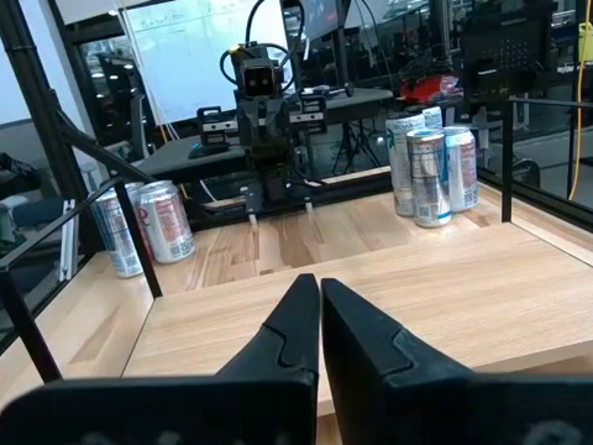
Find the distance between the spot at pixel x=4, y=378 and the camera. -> 41.7 centimeters
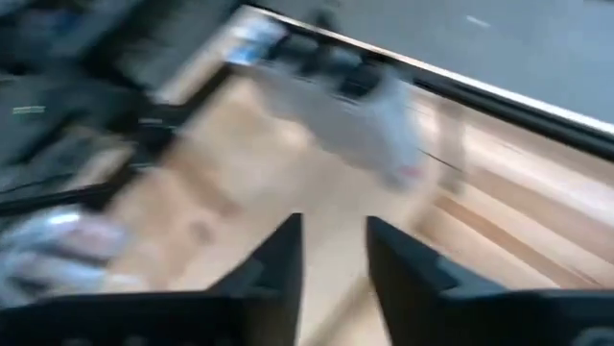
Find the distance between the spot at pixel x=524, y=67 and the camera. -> 135.7 centimeters
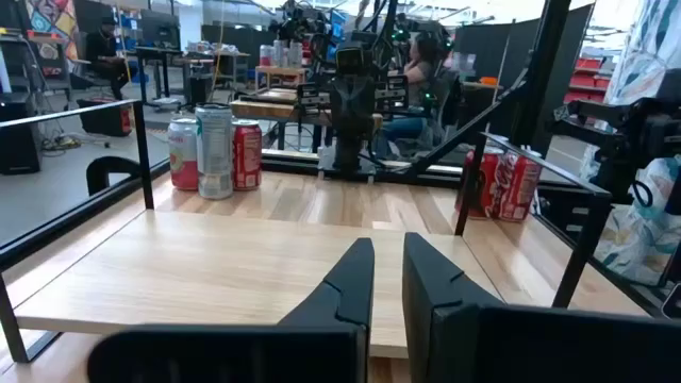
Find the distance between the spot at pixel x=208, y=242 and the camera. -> 38.8 centimeters
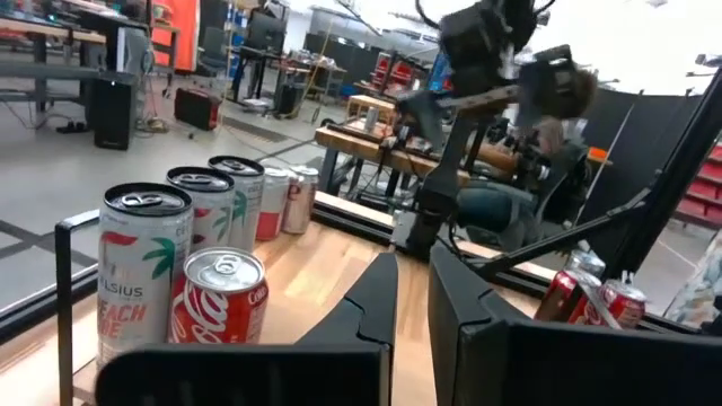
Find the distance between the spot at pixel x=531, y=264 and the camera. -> 84.9 centimeters
